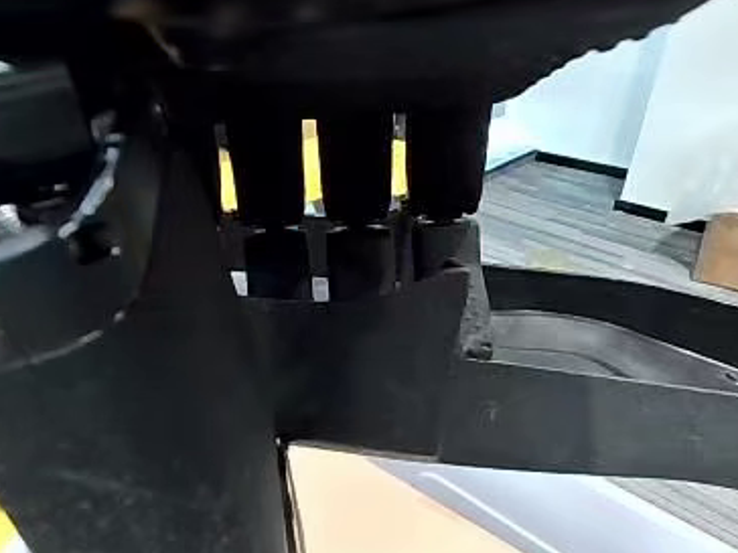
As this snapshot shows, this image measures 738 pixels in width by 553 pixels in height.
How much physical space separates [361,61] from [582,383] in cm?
6.9

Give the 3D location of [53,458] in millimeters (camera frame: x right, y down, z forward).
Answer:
(-33, 19, 60)

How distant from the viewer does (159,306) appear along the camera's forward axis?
0.06 m

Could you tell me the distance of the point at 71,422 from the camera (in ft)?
0.19

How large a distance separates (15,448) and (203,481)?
2.1 cm

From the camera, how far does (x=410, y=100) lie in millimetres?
84

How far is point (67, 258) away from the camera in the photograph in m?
0.05

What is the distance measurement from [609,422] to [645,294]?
131mm

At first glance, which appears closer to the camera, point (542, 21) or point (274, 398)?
point (542, 21)

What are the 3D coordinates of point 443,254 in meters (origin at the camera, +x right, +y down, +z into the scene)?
(0.015, -0.005, 0.130)

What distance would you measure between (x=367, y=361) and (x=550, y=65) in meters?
0.05

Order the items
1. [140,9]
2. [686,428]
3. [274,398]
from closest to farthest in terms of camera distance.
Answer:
[140,9] → [274,398] → [686,428]

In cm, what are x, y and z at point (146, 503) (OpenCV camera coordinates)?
(-2.5, 2.5, 6.6)

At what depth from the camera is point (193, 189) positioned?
67mm

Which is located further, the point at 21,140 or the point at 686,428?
the point at 686,428

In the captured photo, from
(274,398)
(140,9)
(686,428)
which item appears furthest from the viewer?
(686,428)

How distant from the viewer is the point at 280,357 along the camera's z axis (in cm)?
9.8

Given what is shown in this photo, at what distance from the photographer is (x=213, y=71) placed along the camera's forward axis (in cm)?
6.7

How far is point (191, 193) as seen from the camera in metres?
0.07

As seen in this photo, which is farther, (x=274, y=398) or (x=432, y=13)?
(x=274, y=398)

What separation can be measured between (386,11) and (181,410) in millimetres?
46

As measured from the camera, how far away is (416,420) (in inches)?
4.07

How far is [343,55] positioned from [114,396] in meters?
0.04
